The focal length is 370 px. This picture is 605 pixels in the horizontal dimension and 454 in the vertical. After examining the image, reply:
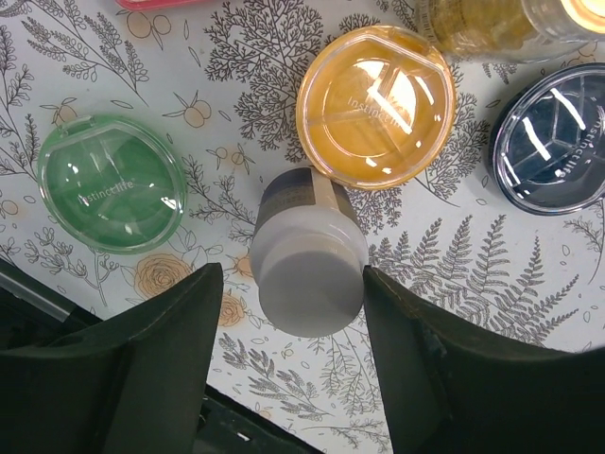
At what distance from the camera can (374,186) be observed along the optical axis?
0.623ft

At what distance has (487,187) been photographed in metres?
0.209

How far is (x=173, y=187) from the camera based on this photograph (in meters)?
0.190

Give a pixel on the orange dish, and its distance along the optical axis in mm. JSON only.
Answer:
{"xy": [375, 106], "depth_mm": 178}

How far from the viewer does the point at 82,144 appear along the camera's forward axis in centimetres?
18.0

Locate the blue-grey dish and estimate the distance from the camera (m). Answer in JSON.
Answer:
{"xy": [558, 137], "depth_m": 0.183}

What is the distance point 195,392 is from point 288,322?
4.3 cm

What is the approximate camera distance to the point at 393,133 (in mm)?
183

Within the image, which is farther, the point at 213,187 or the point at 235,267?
the point at 235,267

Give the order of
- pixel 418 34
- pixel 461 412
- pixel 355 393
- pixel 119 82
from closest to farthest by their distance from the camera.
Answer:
1. pixel 461 412
2. pixel 418 34
3. pixel 119 82
4. pixel 355 393

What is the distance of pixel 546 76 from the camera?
0.600ft

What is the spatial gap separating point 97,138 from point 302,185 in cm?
10.3

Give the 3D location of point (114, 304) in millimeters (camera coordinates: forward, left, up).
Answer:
(241, 118, -48)

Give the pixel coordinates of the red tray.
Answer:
[161, 3]

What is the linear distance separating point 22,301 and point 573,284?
361 mm

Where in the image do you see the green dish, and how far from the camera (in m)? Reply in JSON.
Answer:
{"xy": [112, 183], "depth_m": 0.190}

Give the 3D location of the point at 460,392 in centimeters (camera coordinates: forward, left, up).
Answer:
(6.1, -2.8, -2.7)

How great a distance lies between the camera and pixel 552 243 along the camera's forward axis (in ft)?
0.734

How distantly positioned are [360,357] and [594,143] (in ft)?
0.613

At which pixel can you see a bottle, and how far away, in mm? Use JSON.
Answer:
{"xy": [308, 270], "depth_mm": 132}

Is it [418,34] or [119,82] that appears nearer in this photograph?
[418,34]

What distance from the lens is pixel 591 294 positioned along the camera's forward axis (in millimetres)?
240
